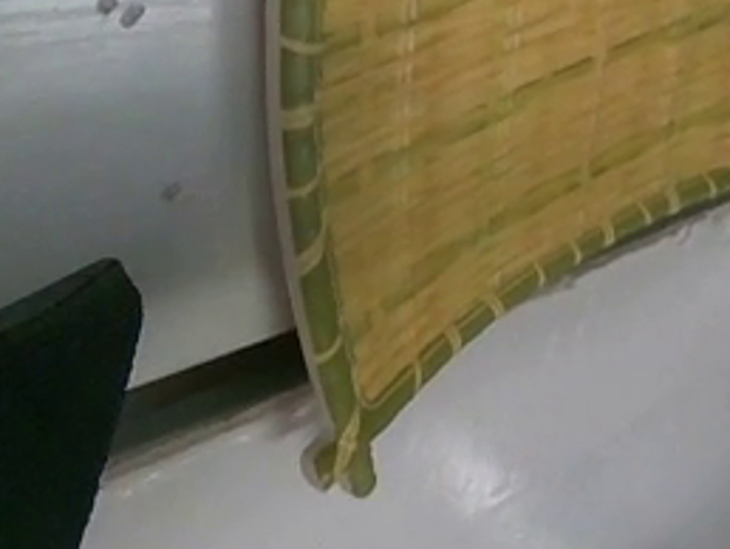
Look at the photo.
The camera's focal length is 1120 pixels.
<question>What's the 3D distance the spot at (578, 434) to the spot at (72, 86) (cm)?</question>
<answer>Roughly 25.9 centimeters in a straight line.</answer>
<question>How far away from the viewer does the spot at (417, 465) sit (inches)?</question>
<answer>12.5 inches or so.</answer>
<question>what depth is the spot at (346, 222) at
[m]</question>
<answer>It's 0.238 meters away.</answer>
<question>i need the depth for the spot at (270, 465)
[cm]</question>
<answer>It's 26.7 centimeters away.</answer>
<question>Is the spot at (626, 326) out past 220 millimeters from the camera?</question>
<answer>Yes</answer>
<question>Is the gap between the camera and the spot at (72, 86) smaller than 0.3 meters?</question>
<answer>Yes</answer>
